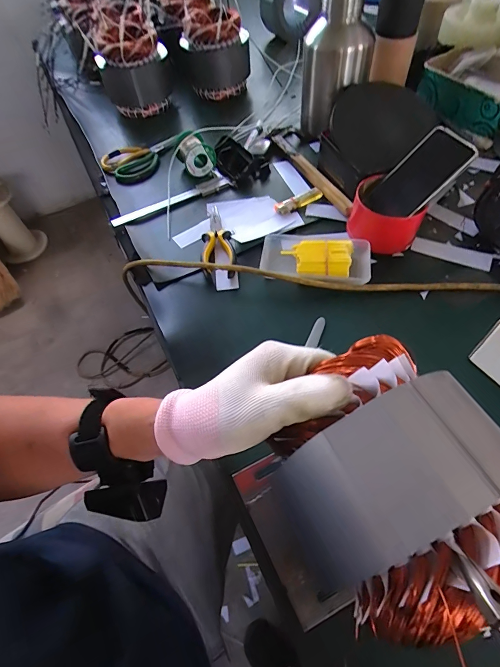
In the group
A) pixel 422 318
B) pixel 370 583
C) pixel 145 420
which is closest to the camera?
pixel 370 583

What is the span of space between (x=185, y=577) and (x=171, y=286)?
1.277 ft

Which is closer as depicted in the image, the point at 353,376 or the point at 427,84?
the point at 353,376

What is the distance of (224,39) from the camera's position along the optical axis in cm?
79.6

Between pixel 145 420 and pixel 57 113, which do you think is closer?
pixel 145 420

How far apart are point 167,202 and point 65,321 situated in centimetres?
105.8

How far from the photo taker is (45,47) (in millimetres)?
980

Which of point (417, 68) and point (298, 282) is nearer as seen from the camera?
point (298, 282)

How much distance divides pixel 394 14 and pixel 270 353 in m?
0.778

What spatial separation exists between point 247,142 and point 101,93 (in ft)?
1.513

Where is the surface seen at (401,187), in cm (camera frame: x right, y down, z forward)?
(22.5, -21.8, 53.7)

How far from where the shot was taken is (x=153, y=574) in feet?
1.415

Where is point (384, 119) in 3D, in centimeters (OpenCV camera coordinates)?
(22.6, -35.8, 60.6)

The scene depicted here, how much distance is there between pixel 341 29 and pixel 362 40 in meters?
0.042

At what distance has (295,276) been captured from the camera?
1.675ft

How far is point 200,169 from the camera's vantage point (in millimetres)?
693

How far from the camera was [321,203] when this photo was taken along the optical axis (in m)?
0.625

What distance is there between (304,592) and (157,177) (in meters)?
0.717

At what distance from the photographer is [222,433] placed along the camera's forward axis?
235mm

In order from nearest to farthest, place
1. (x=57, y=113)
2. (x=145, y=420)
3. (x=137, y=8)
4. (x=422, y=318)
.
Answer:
(x=145, y=420) → (x=422, y=318) → (x=137, y=8) → (x=57, y=113)

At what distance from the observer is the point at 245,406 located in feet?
0.775

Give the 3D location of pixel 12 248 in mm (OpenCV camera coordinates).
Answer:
(-1154, -412, 1752)

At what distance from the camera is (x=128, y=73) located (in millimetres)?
791
